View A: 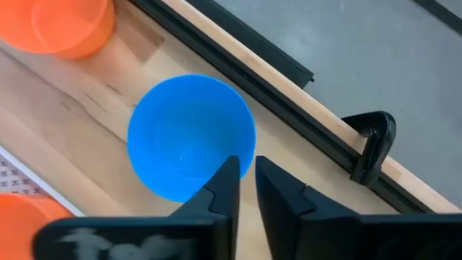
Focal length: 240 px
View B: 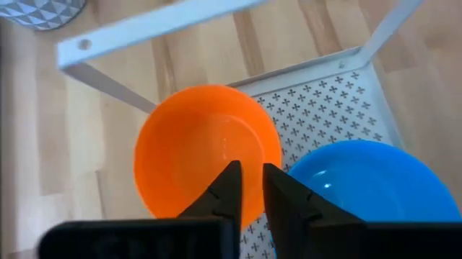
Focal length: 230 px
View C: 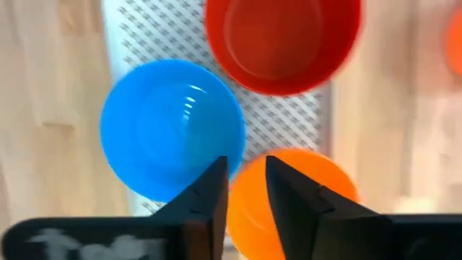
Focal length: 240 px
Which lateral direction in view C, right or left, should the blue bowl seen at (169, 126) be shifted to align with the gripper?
right
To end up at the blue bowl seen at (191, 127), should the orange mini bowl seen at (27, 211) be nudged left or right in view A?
right
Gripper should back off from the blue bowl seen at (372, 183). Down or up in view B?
up
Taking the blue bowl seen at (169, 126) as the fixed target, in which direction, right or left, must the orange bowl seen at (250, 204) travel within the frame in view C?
left
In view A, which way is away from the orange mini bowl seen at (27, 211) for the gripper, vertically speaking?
up
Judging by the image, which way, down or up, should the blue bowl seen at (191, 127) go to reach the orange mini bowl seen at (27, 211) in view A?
down
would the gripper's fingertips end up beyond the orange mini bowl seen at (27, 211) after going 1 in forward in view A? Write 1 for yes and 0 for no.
0
